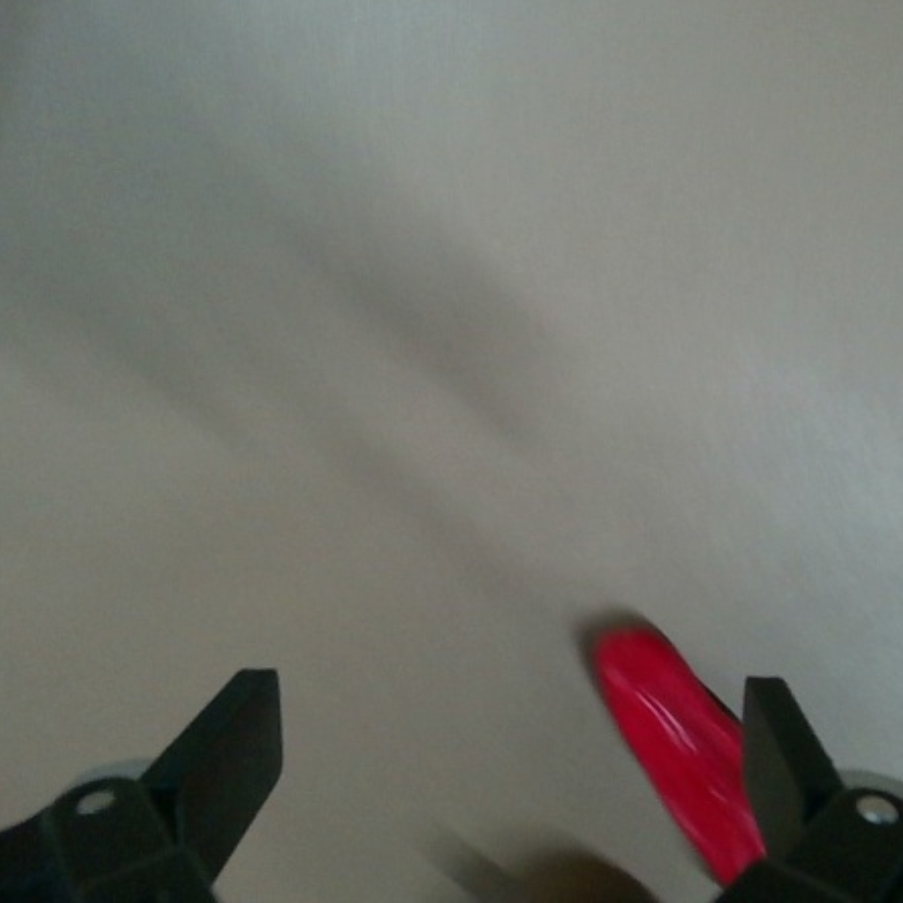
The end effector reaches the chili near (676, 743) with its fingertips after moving 4.8 centimeters to the right, 5.2 centimeters down and 9.2 centimeters forward.
